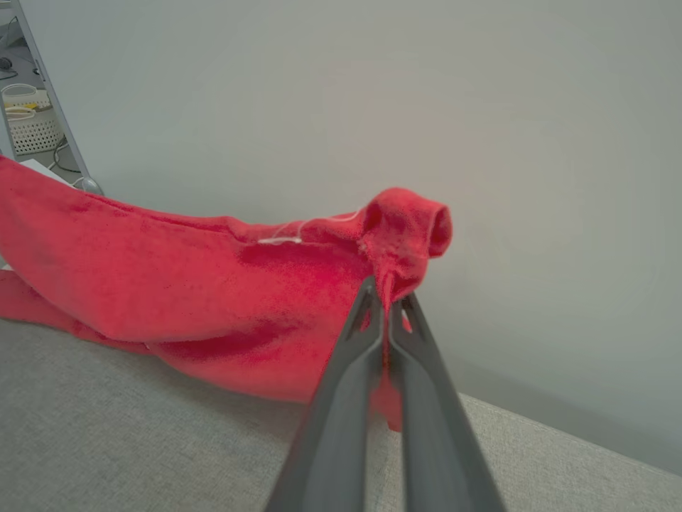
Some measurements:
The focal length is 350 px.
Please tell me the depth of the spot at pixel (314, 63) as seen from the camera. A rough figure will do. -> 350 millimeters
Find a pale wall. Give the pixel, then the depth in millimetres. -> (558, 142), 285 millimeters
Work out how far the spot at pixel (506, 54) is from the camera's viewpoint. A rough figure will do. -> 269 millimeters
